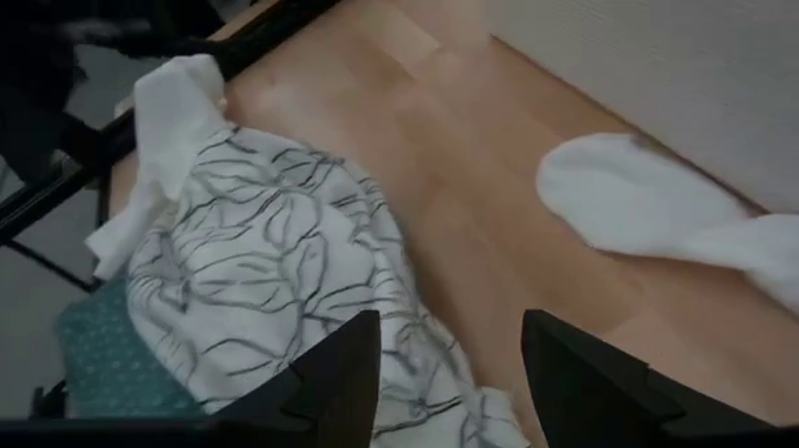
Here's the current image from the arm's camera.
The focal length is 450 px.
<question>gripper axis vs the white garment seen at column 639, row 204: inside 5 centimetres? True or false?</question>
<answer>False</answer>
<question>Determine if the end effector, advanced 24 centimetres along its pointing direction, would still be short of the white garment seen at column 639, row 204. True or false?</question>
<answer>False</answer>
